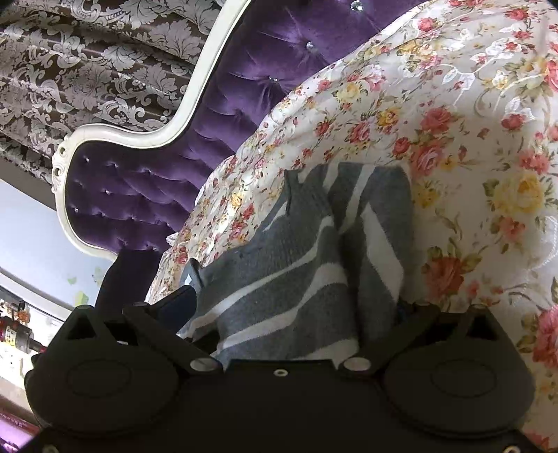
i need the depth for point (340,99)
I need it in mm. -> 246
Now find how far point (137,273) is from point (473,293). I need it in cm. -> 85.5
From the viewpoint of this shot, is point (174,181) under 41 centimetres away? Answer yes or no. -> no
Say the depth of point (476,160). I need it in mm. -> 105
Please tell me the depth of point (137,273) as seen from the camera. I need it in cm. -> 73.6
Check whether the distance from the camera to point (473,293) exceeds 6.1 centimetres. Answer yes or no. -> yes
